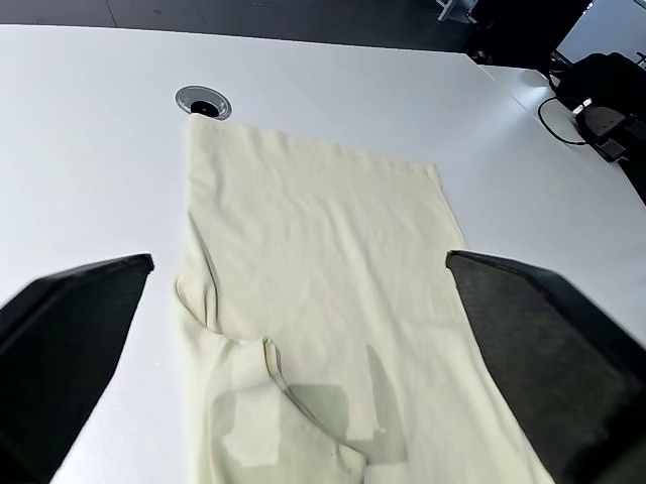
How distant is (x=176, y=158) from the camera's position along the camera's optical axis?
1.054 feet

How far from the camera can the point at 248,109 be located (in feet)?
1.319

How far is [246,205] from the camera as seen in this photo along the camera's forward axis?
12.59 inches

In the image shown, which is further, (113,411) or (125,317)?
(113,411)

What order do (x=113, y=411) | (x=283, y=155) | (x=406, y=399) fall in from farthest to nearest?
(x=283, y=155) > (x=406, y=399) > (x=113, y=411)

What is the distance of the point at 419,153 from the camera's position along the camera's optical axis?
0.481 m

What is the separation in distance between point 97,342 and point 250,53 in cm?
52.1

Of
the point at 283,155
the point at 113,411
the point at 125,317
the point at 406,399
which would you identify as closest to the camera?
the point at 125,317

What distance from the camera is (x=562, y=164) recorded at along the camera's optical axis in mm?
641

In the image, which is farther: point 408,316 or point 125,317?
point 408,316

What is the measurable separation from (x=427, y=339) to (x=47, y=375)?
0.962 feet

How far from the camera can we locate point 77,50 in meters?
0.356

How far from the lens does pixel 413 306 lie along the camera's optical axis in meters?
0.318

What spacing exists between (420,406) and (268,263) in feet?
0.602

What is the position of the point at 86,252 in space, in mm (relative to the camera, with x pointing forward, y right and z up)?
(243, -188, 3)

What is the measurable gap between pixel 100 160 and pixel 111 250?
103 millimetres

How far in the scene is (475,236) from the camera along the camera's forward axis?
41.2 centimetres

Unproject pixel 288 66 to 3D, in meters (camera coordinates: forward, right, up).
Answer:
(0.490, -0.055, 0.305)

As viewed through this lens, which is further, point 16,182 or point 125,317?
point 16,182

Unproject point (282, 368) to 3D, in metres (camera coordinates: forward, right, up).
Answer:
(0.242, -0.032, -0.089)

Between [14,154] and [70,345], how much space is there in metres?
0.318

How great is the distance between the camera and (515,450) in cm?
26.8

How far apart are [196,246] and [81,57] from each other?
289mm
